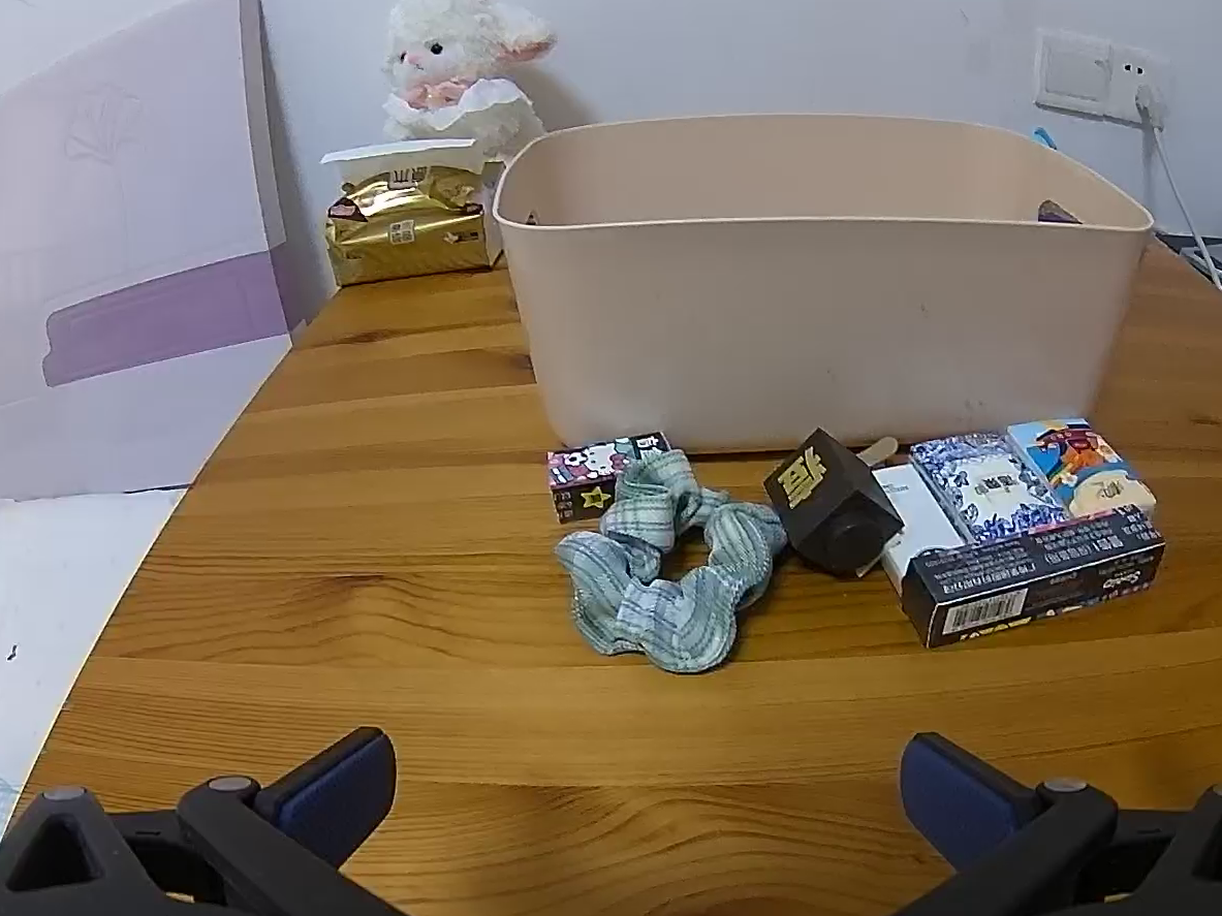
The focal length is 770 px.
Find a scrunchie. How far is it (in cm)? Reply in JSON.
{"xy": [681, 626], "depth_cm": 25.6}
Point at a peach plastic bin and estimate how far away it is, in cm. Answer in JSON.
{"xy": [721, 281], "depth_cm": 27.4}
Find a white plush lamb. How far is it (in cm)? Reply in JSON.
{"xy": [451, 53], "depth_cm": 53.7}
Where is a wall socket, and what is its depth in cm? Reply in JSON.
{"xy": [1089, 75], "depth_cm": 60.4}
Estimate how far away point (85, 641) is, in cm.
65.9
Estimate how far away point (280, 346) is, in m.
0.712
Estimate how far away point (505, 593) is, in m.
0.298
